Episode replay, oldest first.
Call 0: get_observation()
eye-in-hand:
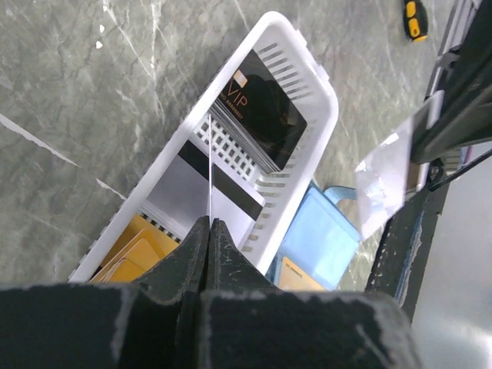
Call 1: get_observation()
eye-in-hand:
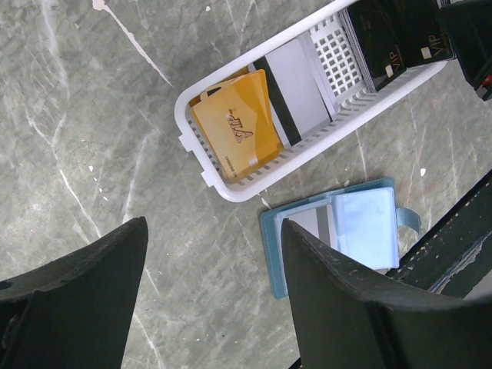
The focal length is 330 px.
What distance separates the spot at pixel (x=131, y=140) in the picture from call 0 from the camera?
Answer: Estimated at 0.210m.
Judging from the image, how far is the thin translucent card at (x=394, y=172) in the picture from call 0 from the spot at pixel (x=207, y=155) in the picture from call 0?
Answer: I get 0.114m.
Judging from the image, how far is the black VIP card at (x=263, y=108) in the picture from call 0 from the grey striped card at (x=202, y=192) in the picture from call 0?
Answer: roughly 0.086m
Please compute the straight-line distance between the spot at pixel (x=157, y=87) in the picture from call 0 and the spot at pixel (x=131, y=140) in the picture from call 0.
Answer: Somewhere around 0.042m.
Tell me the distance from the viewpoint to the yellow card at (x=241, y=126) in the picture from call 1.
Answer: The camera is 0.292m from the yellow card at (x=241, y=126) in the picture from call 1.
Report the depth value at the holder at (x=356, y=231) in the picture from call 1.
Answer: Approximately 0.373m.
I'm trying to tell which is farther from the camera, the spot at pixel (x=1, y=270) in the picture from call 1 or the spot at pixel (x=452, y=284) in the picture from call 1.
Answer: The spot at pixel (x=452, y=284) in the picture from call 1 is the more distant one.
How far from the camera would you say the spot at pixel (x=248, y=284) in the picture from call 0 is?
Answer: It's 0.079m away.
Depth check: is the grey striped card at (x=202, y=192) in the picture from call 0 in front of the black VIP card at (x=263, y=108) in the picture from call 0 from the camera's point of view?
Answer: yes
